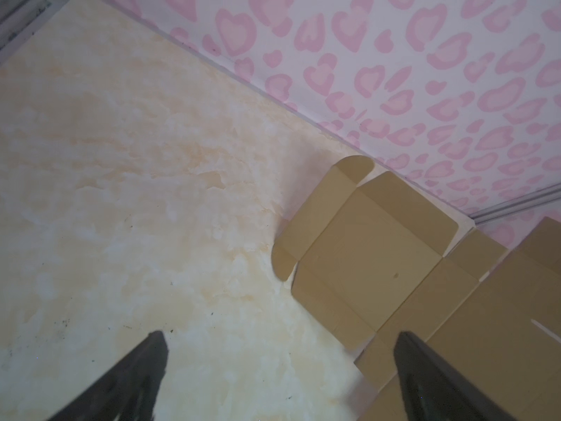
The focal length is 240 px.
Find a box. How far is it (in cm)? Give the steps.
Position in the image: (367, 237)
Endpoints: (308, 311), (408, 185)
Apparent size = √((408 - 308)² + (311 - 185)²) = 161 px
Physical size ≈ 21.5 cm
Distance from the camera = focal length × physical size / apparent size = 240 × 21.5 / 161 = 32.0 cm
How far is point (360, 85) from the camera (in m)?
0.482
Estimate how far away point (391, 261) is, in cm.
30.3
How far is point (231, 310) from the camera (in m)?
0.306
